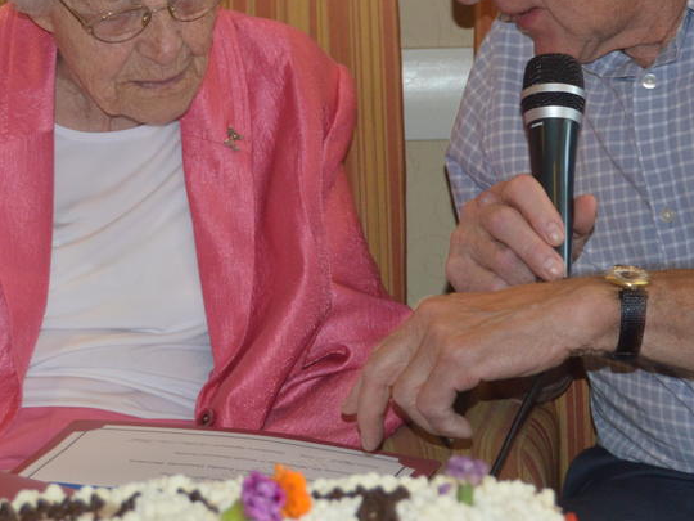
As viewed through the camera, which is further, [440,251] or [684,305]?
[440,251]

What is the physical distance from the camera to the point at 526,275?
154 centimetres

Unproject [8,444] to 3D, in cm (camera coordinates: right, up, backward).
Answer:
(-41, -22, -172)

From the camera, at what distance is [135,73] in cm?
176

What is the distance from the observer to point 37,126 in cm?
183

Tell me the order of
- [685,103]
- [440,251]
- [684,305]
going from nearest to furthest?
[684,305]
[685,103]
[440,251]

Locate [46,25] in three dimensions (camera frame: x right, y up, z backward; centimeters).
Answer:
(-39, 31, -184)

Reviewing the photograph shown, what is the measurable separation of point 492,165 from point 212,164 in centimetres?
37

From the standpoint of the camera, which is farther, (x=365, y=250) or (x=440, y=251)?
(x=440, y=251)

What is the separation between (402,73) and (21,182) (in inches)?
29.5

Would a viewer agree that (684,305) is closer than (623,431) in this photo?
Yes

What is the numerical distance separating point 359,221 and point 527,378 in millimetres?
334

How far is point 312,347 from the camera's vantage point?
1.87 m

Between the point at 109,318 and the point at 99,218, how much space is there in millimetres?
137

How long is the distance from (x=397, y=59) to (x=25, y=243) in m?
0.65

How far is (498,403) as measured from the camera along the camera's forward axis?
1941mm

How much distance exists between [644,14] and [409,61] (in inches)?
33.6

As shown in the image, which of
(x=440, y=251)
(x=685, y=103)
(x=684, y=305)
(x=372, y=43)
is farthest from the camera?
(x=440, y=251)

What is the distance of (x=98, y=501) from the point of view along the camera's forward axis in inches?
33.9

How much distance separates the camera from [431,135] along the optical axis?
250 centimetres

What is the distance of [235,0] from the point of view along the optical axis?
6.95 feet

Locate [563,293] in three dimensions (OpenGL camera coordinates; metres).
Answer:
(0.21, -0.03, -1.39)

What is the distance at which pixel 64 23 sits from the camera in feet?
5.81
